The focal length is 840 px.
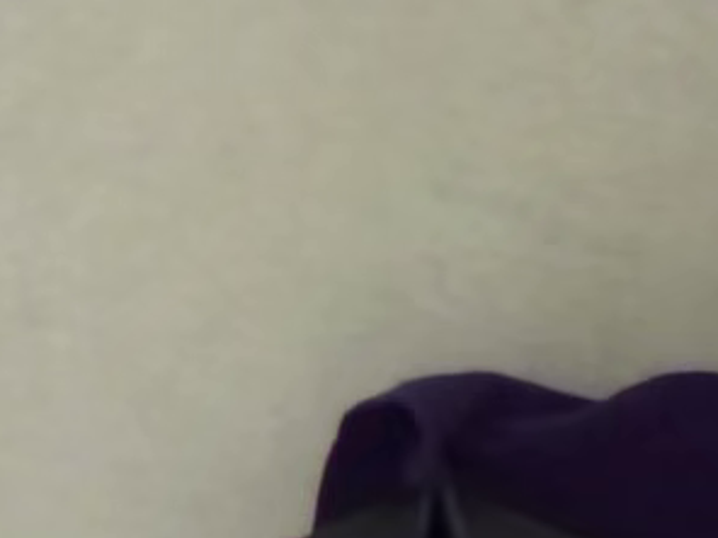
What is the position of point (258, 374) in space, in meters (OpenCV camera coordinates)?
(-0.024, 0.025, 0.194)

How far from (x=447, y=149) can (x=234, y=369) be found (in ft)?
0.254

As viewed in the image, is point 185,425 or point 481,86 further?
point 481,86

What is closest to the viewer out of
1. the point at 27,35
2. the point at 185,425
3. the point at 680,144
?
the point at 185,425

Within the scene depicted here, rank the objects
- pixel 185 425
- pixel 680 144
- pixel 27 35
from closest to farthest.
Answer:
pixel 185 425
pixel 680 144
pixel 27 35

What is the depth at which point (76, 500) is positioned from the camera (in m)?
0.185

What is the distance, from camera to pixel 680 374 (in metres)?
0.187

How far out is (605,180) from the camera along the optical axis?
0.208 metres

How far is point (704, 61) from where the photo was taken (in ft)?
0.721

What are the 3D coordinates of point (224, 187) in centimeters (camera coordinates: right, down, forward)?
(-3.4, -2.1, 21.1)

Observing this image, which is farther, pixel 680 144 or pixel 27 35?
pixel 27 35

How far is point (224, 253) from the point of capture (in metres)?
0.205

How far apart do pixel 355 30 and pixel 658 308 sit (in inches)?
4.38

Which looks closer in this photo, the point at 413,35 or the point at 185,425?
the point at 185,425

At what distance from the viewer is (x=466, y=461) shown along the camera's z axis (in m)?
0.180

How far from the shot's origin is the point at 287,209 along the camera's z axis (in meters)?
0.209

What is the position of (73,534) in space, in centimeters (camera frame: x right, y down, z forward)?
(-6.8, 6.2, 18.3)

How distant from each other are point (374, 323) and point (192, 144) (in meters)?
0.069

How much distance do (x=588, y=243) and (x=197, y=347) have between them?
9.9cm

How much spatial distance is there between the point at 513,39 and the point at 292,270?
0.293 feet

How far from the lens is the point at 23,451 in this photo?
0.190m

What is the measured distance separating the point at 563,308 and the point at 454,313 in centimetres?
2.6

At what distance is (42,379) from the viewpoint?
0.196 metres
